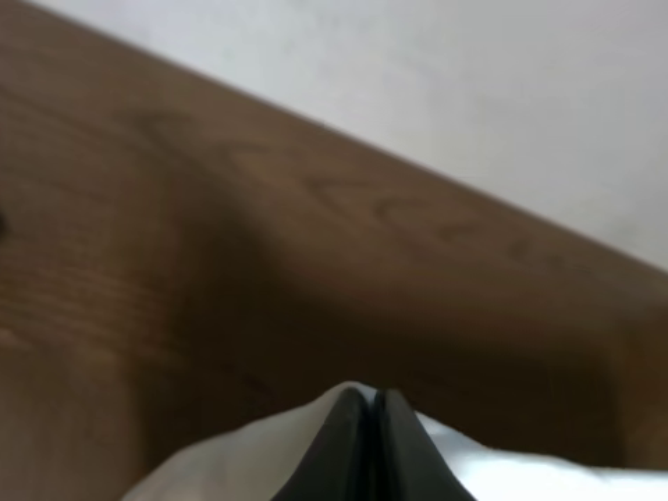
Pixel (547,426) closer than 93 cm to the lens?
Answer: yes
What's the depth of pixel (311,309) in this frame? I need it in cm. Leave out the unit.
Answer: 48.3
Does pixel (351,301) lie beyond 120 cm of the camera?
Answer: no
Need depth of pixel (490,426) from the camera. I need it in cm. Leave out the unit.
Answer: 51.6
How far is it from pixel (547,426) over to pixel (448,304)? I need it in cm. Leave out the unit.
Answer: 20.1
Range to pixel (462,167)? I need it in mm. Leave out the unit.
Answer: 657
